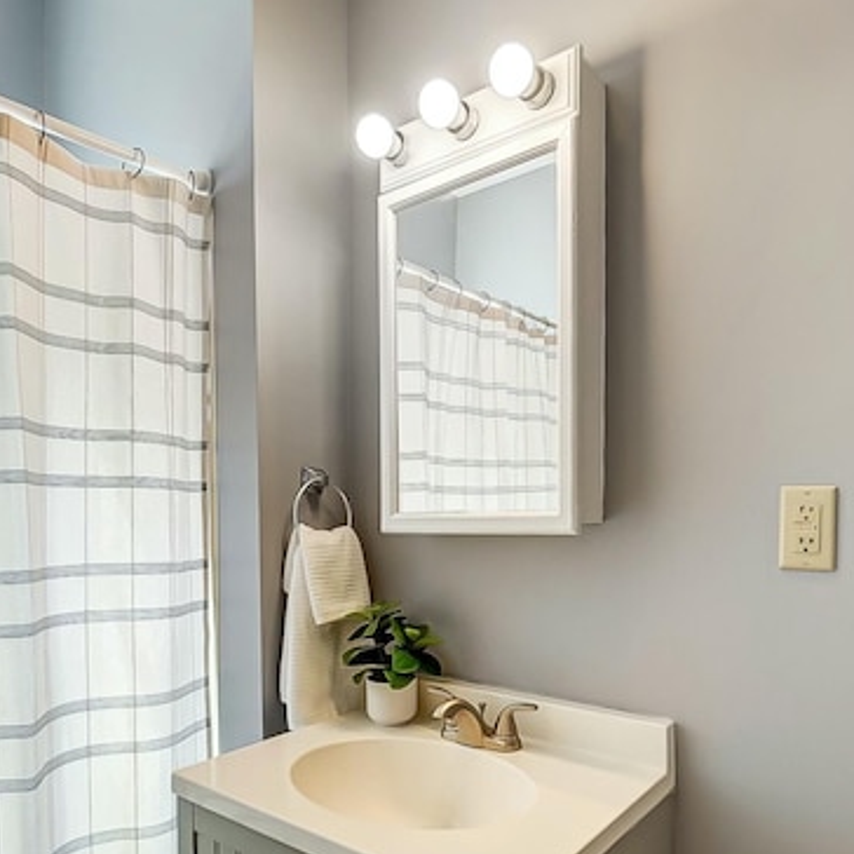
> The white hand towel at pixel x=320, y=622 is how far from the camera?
1310 mm
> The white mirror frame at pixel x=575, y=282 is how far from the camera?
1119 mm
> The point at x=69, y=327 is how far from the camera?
1245 mm
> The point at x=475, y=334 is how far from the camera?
1274 mm
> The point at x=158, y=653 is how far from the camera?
1329 mm
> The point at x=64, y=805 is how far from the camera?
1238 mm
